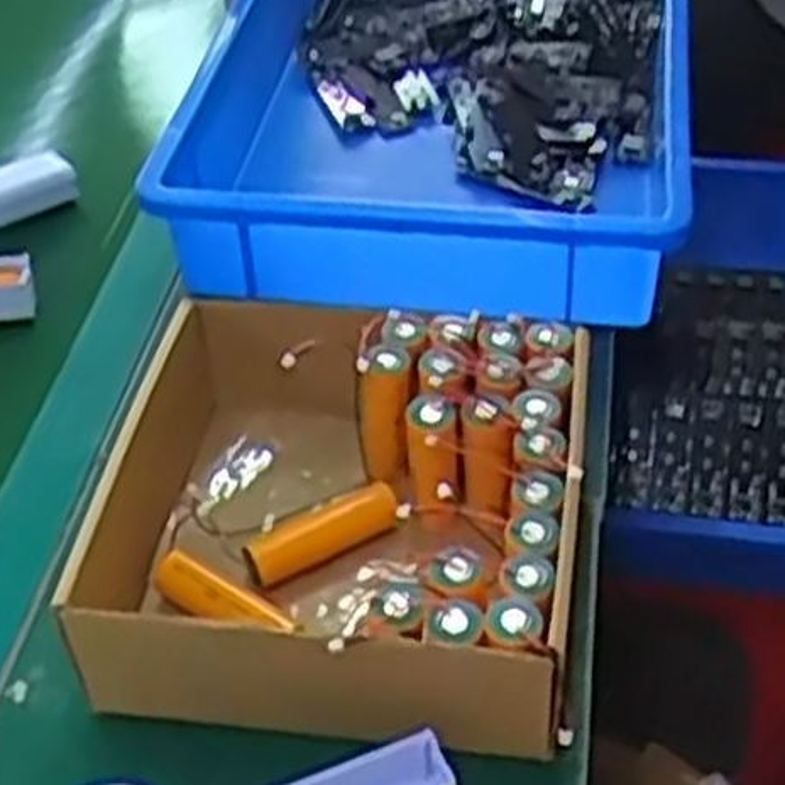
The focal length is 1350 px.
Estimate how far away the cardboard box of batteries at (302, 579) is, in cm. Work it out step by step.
Endpoints: (54, 590), (573, 590)
True size ≈ 22.1 cm
Apparent size = 573 - 54 = 519 px
Depth = focal length * true size / apparent size = 1350 * 22.1 / 519 = 57.5 cm
